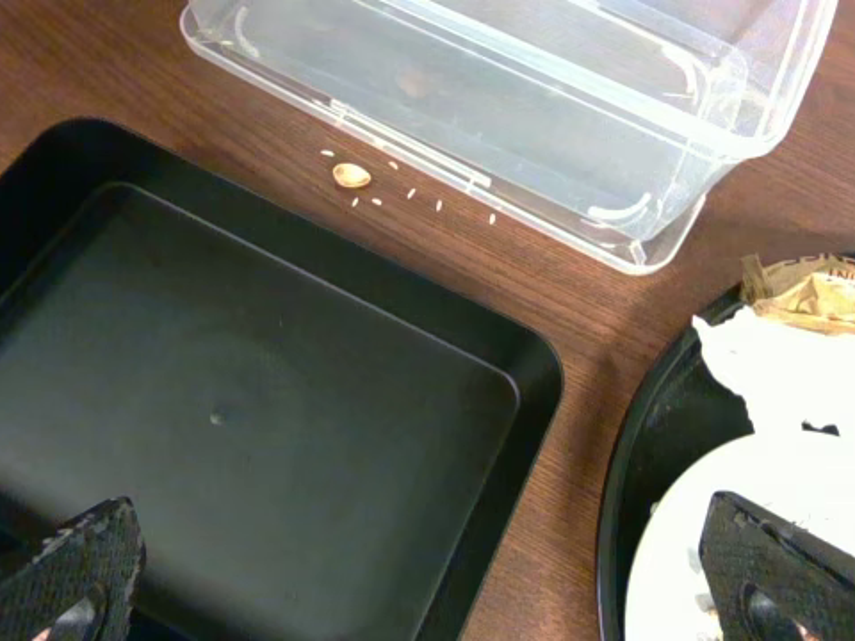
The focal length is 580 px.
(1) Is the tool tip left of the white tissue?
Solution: Yes.
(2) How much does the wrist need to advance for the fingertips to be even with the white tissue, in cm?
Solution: 16.1
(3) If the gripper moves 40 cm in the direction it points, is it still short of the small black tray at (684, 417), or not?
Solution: No.
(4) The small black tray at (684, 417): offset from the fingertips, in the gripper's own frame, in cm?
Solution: right by 12.9; down by 9.8; forward by 16.8
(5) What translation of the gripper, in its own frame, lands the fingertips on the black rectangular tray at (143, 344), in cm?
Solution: left by 13.7; down by 6.1; forward by 17.5
